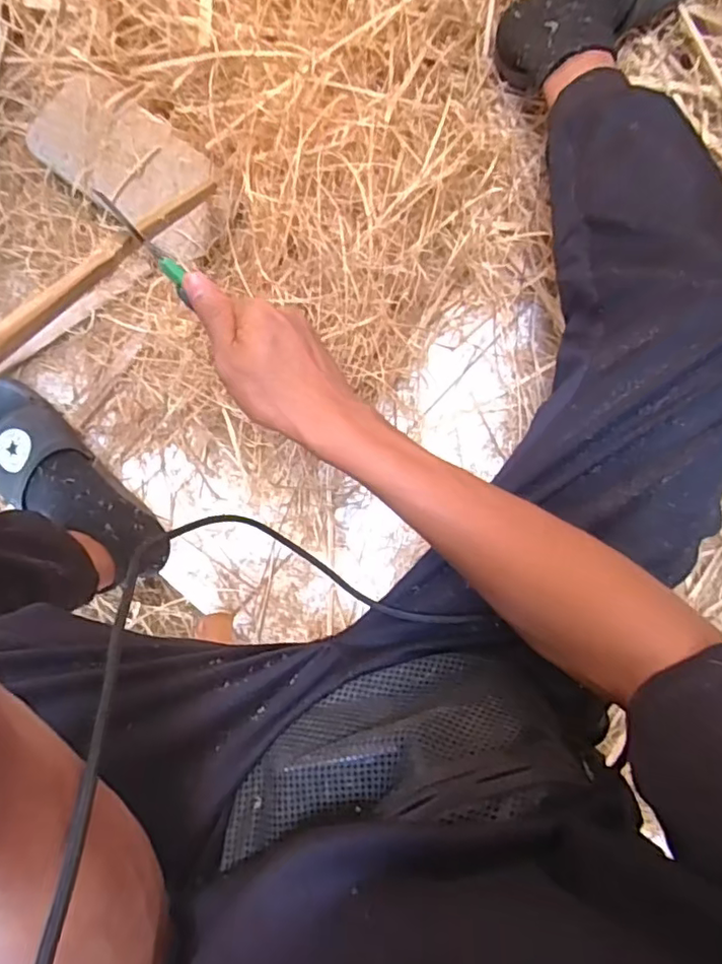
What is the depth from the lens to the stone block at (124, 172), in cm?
62.0
